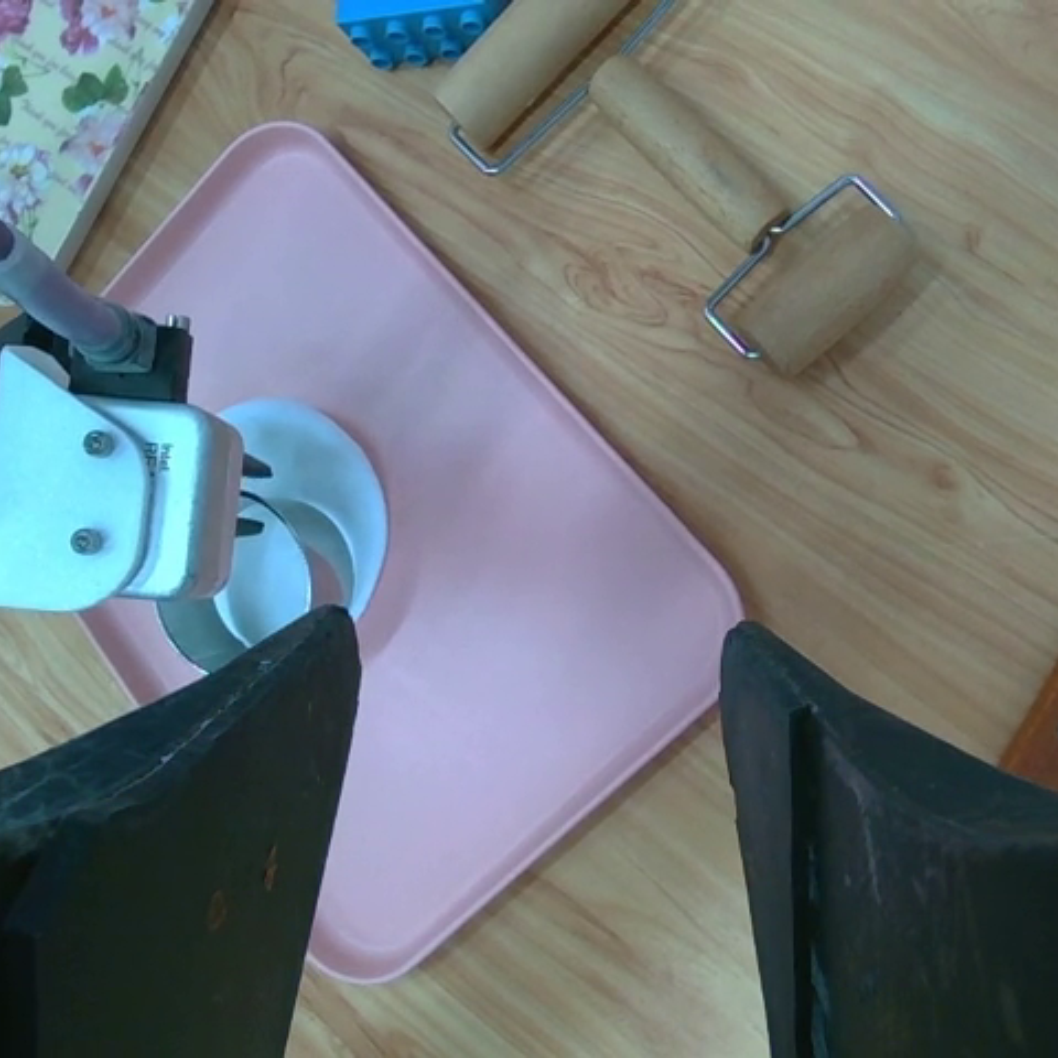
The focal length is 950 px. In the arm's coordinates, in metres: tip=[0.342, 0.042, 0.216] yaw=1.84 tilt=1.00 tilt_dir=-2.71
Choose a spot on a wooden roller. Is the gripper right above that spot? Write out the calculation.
Wooden roller: at (481, 115)
Spot straight below the gripper: (697, 630)
Offset right in the picture: about -0.075 m
Offset up in the picture: about 0.195 m
Picture right, in the arm's axes = (cos(yaw), sin(yaw)) = (cos(1.84), sin(1.84)) = (-0.266, 0.964)
Picture up, in the arm's axes = (-sin(yaw), cos(yaw)) = (-0.964, -0.266)
Move = offset right * picture right + offset up * picture up = -0.075 * (-0.266, 0.964) + 0.195 * (-0.964, -0.266) = (-0.168, -0.124) m
Goal = tip + move = (0.342, 0.042) + (-0.168, -0.124) = (0.174, -0.082) m
Length of the move = sqrt((-0.168)^2 + (-0.124)^2) = 0.209 m
Lined up (within 0.02 m)? 0.209 >= 0.02, so no
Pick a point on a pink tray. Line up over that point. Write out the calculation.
Pink tray: at (552, 611)
Spot straight below the gripper: (697, 630)
Offset right in the picture: about -0.055 m
Offset up in the picture: about 0.008 m
Picture right, in the arm's axes = (cos(yaw), sin(yaw)) = (cos(1.84), sin(1.84)) = (-0.266, 0.964)
Picture up, in the arm's axes = (-sin(yaw), cos(yaw)) = (-0.964, -0.266)
Move = offset right * picture right + offset up * picture up = -0.055 * (-0.266, 0.964) + 0.008 * (-0.964, -0.266) = (0.007, -0.055) m
Goal = tip + move = (0.342, 0.042) + (0.007, -0.055) = (0.349, -0.013) m
Length of the move = sqrt(0.007^2 + (-0.055)^2) = 0.055 m
Lined up to begin with (within 0.02 m)? 0.055 >= 0.02, so no
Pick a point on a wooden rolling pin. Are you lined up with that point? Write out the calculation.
Wooden rolling pin: at (818, 298)
Spot straight below the gripper: (697, 630)
Offset right in the picture: about 0.046 m
Offset up in the picture: about 0.110 m
Picture right, in the arm's axes = (cos(yaw), sin(yaw)) = (cos(1.84), sin(1.84)) = (-0.266, 0.964)
Picture up, in the arm's axes = (-sin(yaw), cos(yaw)) = (-0.964, -0.266)
Move = offset right * picture right + offset up * picture up = 0.046 * (-0.266, 0.964) + 0.110 * (-0.964, -0.266) = (-0.118, 0.015) m
Goal = tip + move = (0.342, 0.042) + (-0.118, 0.015) = (0.224, 0.057) m
Length of the move = sqrt((-0.118)^2 + 0.015^2) = 0.119 m
Lined up (within 0.02 m)? 0.119 >= 0.02, so no
